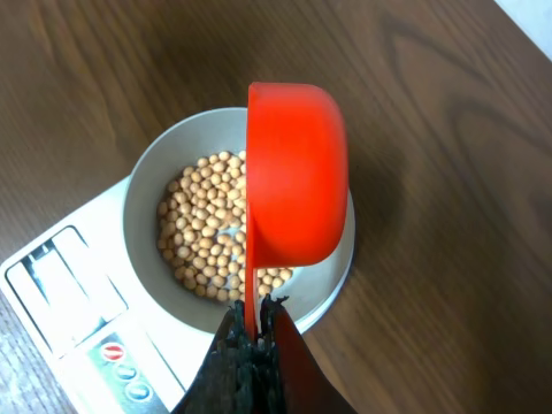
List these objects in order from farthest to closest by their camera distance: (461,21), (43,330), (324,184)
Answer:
(461,21)
(43,330)
(324,184)

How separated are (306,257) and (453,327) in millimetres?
219

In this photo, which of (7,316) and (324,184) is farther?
(7,316)

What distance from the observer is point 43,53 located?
274 mm

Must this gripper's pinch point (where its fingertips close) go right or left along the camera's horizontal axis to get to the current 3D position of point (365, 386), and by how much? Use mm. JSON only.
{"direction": "right", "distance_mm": 69}

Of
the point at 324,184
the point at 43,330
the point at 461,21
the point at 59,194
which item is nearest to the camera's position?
the point at 324,184

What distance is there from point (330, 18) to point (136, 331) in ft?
0.953

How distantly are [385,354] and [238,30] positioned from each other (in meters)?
0.276

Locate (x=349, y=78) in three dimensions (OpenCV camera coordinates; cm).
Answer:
(5.9, -10.6, 31.3)

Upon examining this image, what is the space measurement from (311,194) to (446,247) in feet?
0.753

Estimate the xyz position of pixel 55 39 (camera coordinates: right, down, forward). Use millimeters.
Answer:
(-174, -132, 278)

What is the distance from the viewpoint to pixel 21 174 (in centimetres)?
25.3

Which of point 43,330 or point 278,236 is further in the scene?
point 43,330

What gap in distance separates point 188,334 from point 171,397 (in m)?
0.039

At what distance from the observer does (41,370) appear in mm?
231

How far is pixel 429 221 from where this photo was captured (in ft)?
0.978

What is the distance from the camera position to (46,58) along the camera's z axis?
0.899ft

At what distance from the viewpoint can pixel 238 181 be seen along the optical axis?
227 mm

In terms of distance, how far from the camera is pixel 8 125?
0.848 ft

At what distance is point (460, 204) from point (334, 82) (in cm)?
14.0

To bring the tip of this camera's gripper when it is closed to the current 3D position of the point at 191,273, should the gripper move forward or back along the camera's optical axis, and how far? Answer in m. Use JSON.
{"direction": "forward", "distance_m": 0.120}

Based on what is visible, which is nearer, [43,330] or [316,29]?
[43,330]

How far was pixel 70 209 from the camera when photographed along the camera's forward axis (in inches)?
10.01

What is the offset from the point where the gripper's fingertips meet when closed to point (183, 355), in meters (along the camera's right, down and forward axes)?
(-0.049, 0.058, 0.133)

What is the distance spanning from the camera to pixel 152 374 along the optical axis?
225 mm

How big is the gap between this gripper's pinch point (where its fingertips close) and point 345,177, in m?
0.053

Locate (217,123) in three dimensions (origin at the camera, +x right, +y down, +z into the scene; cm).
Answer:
(-3.3, -4.6, 20.5)
